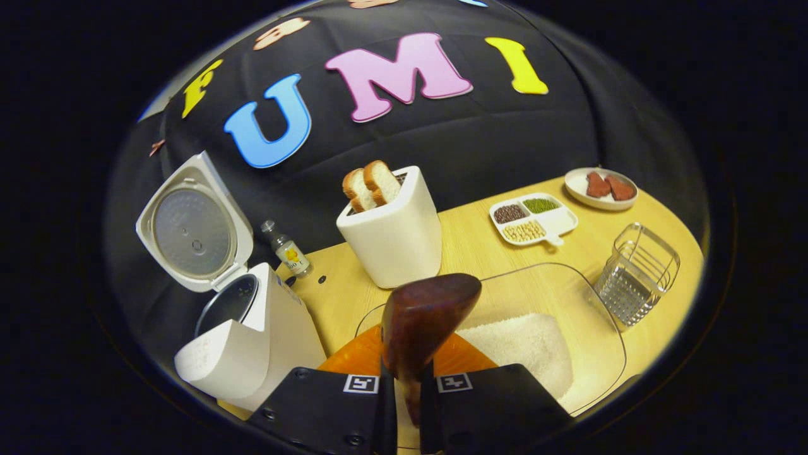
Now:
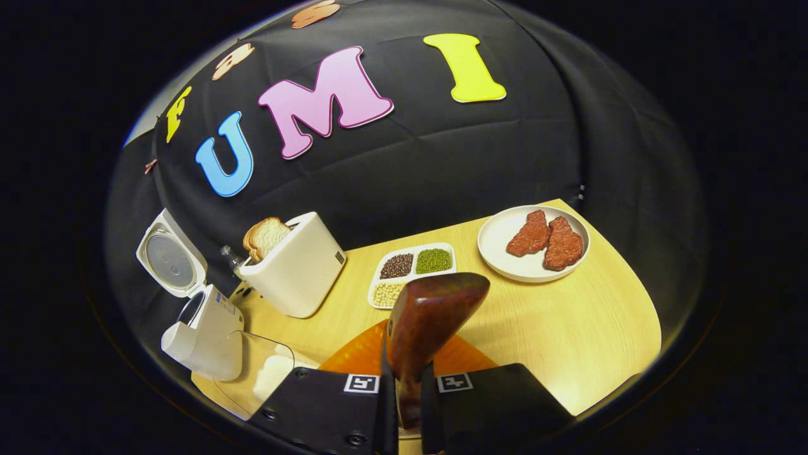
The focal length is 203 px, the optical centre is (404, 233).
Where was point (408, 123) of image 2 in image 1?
[482, 102]
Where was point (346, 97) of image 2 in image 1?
[429, 72]
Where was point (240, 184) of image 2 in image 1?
[288, 151]
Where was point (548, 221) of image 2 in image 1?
[602, 178]
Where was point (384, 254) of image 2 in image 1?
[484, 210]
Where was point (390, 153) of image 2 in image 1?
[469, 124]
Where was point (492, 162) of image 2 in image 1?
[543, 140]
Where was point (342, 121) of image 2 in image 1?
[425, 92]
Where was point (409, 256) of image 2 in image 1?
[514, 206]
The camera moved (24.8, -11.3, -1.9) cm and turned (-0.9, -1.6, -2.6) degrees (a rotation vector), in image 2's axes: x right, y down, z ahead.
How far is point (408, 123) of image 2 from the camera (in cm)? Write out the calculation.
Match in image 1: (482, 102)
Lens distortion: too large to triangulate
Estimated depth ≈ 44.1 cm
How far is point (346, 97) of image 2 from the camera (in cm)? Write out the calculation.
Match in image 1: (429, 72)
Lens distortion: too large to triangulate
Estimated depth ≈ 39.6 cm
